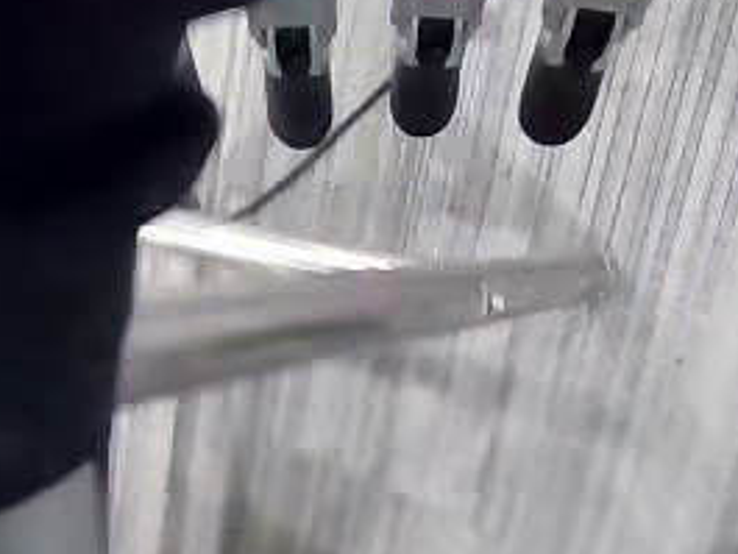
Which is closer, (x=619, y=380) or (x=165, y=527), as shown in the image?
(x=619, y=380)

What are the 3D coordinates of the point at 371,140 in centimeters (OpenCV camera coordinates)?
(0.0, -11.3, 70.7)

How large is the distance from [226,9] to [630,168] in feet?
1.891

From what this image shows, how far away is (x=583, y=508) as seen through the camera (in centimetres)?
64.0

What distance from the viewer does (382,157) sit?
0.703 m

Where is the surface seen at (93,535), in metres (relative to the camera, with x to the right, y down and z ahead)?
(-0.028, 0.026, 0.082)

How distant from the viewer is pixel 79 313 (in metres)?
0.066

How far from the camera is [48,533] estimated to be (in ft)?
0.246

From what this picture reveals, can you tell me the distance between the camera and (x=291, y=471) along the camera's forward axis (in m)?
0.775

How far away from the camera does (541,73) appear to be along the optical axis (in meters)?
0.174

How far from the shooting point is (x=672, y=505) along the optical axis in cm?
60.9

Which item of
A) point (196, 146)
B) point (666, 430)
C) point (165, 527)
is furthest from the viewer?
point (165, 527)

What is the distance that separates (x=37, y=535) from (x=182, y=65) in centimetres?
4.4

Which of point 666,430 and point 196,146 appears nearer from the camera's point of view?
point 196,146

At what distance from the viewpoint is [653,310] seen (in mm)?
605

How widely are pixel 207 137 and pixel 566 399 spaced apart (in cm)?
60.2

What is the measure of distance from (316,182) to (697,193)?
1.005 ft

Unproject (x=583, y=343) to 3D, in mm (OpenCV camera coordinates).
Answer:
(154, 49, 631)

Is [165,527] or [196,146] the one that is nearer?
[196,146]

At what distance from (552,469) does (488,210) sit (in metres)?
0.202

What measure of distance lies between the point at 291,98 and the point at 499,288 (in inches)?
9.60

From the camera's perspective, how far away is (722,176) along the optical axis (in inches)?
22.75

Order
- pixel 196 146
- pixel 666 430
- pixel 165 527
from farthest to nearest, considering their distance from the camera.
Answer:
pixel 165 527
pixel 666 430
pixel 196 146
